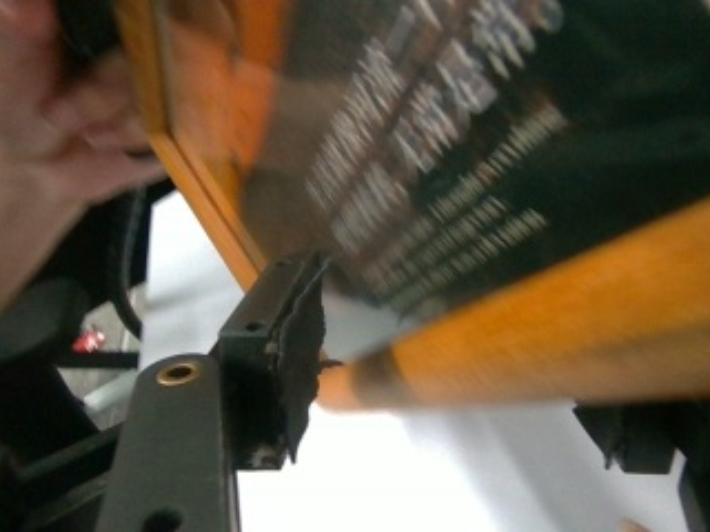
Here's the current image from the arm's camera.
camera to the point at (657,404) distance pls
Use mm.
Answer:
Approx. 67mm
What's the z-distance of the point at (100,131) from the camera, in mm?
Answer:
Approx. 195mm
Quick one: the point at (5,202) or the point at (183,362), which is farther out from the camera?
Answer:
The point at (5,202)
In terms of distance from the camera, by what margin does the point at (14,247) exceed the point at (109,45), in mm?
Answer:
Approx. 63mm
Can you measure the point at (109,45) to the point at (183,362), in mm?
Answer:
Approx. 154mm
